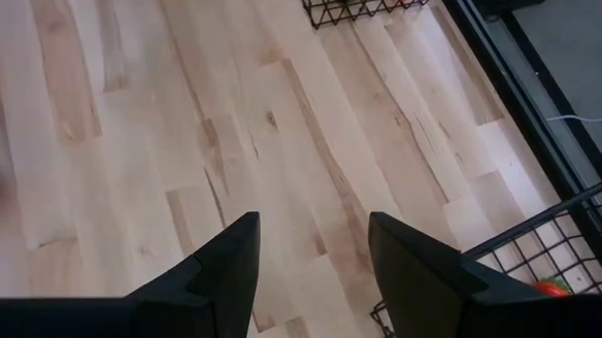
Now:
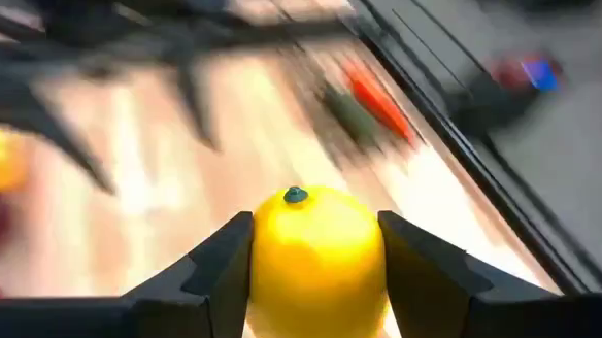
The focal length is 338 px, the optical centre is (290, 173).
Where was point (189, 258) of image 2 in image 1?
on the gripper
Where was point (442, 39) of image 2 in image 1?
out of view
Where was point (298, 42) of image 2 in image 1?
out of view
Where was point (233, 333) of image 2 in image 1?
on the gripper
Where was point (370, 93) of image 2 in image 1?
out of view
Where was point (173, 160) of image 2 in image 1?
[135, 23]
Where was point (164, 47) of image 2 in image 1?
out of view
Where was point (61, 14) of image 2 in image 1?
out of view
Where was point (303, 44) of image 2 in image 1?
out of view
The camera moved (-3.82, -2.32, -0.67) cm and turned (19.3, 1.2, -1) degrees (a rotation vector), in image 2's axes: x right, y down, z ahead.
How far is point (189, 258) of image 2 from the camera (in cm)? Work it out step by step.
Same point in image 1: it moves with the camera, so can't triangulate
Depth: about 7.3 cm
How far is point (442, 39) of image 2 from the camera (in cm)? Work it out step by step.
Same point in image 1: out of view, so can't triangulate
Depth: about 223.8 cm
